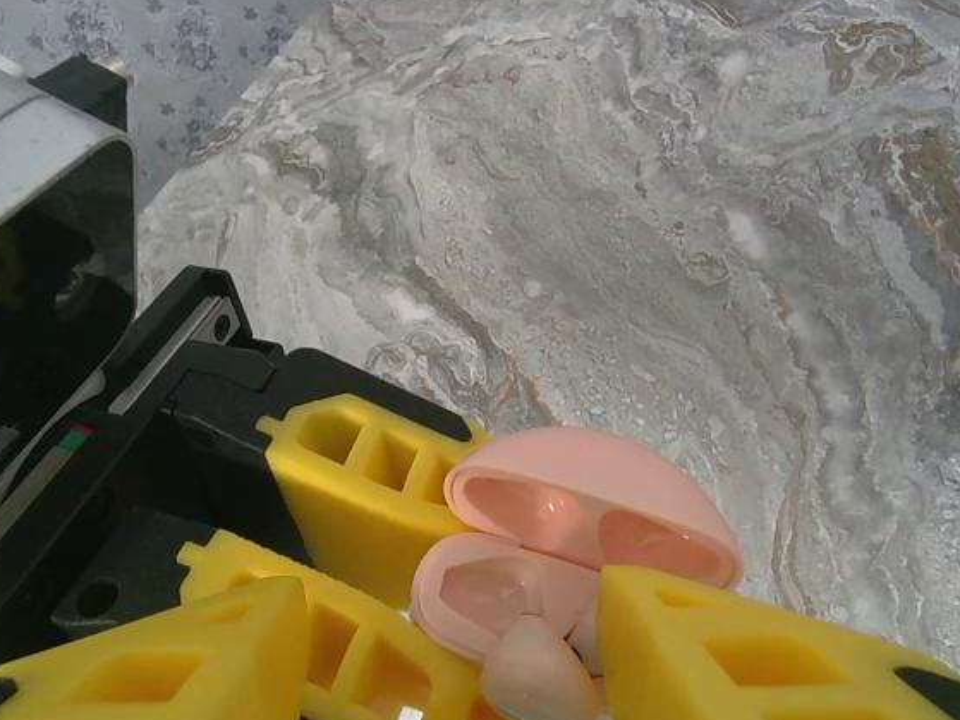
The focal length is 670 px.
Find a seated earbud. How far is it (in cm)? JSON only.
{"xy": [538, 683], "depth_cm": 9.2}
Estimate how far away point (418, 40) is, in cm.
51.2
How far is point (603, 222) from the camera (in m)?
0.381
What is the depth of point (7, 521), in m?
0.104
